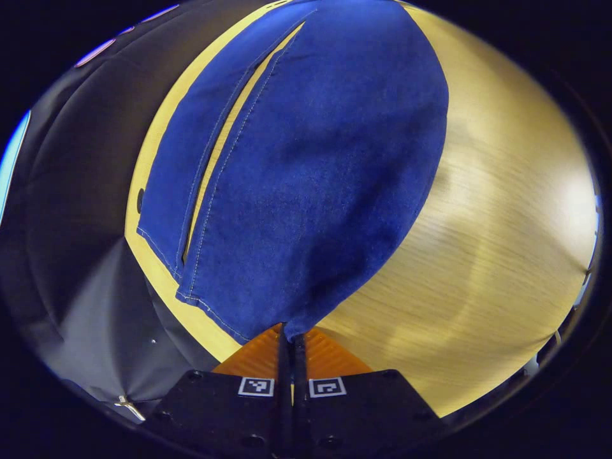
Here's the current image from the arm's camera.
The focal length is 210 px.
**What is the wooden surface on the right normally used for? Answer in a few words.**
Putting things on

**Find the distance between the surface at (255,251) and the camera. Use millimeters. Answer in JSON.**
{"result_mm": 152}

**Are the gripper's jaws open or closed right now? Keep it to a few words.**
Closed

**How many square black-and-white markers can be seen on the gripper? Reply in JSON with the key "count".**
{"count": 2}

